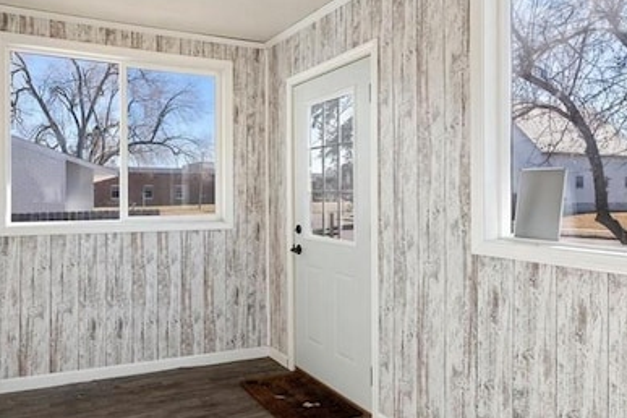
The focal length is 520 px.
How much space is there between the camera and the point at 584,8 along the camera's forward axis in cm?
216

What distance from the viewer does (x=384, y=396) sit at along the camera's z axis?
2.99 meters

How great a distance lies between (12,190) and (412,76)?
2.77 metres

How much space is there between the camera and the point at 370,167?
3.15m

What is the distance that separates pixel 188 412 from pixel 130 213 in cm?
158

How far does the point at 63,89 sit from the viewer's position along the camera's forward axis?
3642 mm

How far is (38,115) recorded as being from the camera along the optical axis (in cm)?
353

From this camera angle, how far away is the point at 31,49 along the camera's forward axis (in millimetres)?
3475

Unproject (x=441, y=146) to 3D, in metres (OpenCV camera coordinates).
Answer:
(0.62, -0.31, 2.60)

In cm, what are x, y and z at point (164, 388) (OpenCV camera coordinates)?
(-105, 125, 352)

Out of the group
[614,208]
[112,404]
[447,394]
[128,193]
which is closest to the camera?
[614,208]

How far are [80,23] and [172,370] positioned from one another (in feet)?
8.77

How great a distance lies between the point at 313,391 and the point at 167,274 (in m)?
1.41

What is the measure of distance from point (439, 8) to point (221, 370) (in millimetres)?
2924

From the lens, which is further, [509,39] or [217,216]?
[217,216]

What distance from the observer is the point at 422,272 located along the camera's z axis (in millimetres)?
2734

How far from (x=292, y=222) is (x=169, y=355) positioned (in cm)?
141

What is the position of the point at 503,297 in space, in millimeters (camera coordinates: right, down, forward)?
(808, 382, 2299)

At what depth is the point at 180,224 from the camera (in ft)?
13.2

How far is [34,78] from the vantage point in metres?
3.52

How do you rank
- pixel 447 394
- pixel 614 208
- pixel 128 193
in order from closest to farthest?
1. pixel 614 208
2. pixel 447 394
3. pixel 128 193

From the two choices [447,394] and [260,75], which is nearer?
[447,394]

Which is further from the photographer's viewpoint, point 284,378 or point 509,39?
point 284,378
